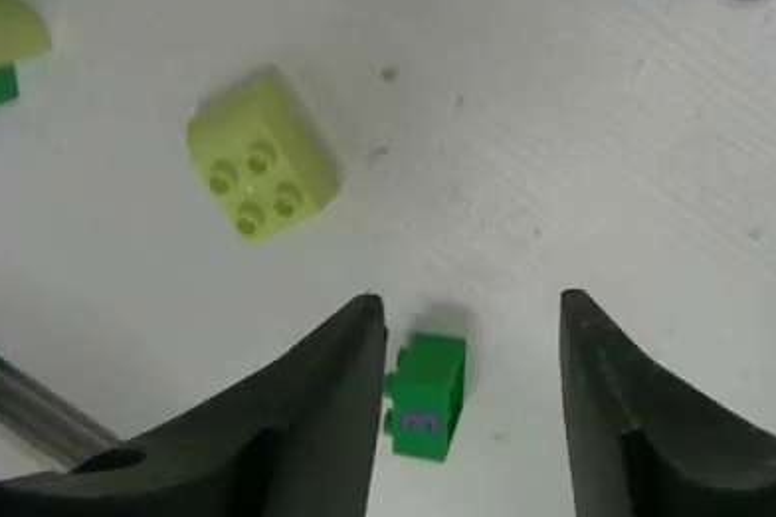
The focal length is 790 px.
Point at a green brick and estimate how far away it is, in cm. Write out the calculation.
Pixel: (426, 399)
Edges: (417, 458), (430, 334)
Size in pixels = √((430 − 417)² + (458 − 334)²) = 125 px
Actual size ≈ 4.3 cm
Depth = focal length × actual size / size in pixels = 790 × 4.3 / 125 = 27.2 cm
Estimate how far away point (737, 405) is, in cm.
27.7
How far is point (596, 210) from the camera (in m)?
0.26
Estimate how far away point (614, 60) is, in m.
0.24
